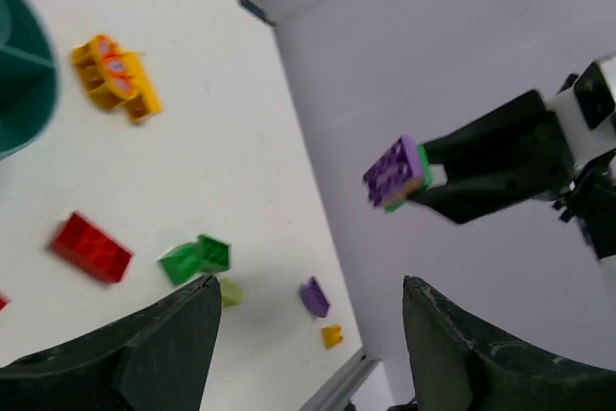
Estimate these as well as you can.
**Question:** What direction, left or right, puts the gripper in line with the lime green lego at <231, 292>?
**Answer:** left

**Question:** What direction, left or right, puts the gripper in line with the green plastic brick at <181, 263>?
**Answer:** left

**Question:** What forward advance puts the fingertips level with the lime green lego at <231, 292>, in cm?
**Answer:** 17.0

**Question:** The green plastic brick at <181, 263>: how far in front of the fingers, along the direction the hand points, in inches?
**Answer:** 6.7

